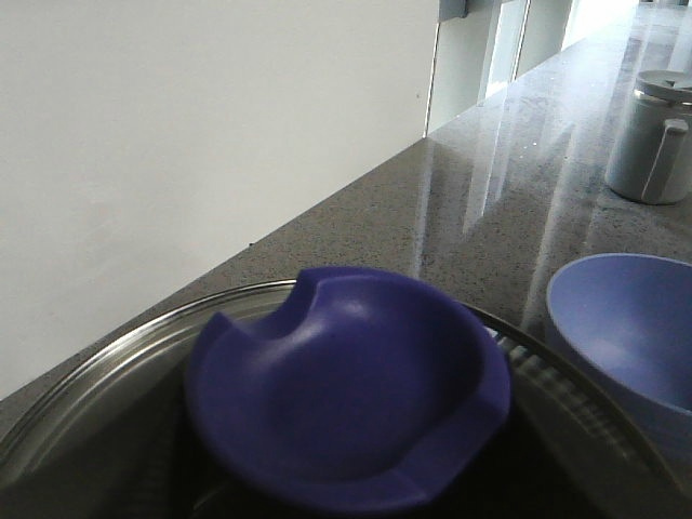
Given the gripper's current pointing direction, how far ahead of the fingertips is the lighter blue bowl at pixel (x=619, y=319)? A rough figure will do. about 24 centimeters
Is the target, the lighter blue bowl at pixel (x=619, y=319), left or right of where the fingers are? right
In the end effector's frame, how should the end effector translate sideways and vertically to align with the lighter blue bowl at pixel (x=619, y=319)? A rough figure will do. right: 20 centimeters; down: 12 centimeters
